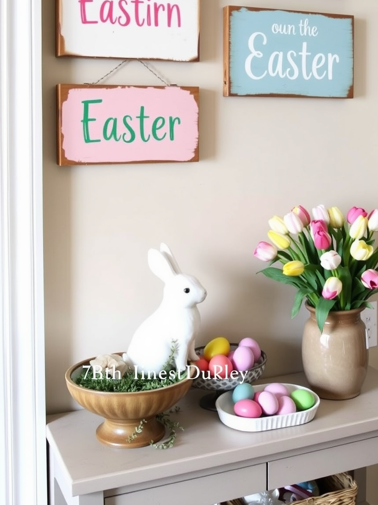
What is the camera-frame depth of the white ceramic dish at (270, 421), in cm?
130.0
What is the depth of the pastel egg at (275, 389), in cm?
138.2
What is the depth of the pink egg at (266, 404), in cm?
130.5
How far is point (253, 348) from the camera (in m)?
1.44
